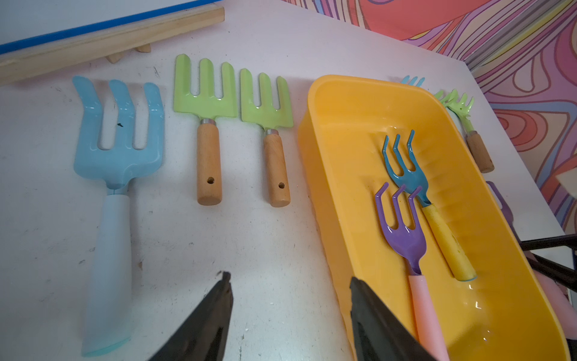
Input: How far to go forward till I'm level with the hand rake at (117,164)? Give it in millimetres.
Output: around 104 millimetres
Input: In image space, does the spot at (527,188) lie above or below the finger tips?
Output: above
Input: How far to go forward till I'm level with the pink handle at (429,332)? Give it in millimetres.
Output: around 65 millimetres
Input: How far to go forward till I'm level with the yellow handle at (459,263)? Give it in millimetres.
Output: around 132 millimetres
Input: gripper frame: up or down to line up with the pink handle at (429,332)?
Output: down
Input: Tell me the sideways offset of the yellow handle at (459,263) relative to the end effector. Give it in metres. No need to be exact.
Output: 0.23 metres right
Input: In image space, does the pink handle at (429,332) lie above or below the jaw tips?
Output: below
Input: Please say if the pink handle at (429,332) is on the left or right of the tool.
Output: right
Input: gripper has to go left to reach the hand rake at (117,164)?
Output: yes
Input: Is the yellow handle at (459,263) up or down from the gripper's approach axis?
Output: down
